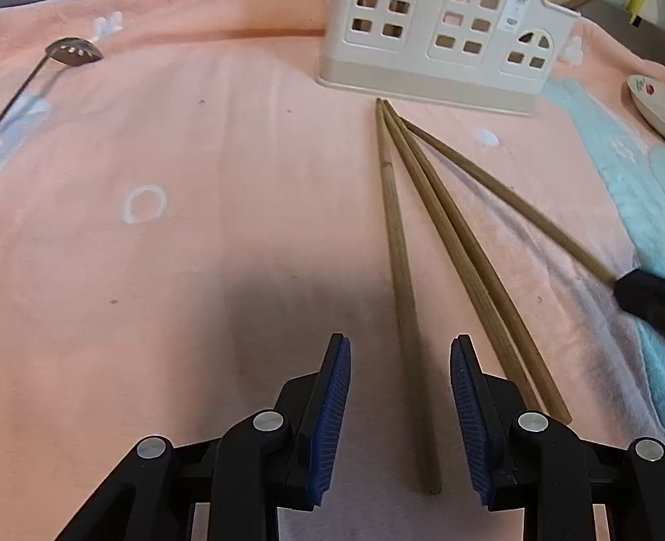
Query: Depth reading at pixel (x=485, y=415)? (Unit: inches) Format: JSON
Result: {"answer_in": 3.1}
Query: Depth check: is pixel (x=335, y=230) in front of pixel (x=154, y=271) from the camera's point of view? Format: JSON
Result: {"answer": false}
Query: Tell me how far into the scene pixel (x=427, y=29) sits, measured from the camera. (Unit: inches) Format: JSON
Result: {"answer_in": 9.2}
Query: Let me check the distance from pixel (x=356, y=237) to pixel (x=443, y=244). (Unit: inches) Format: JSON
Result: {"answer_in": 1.7}
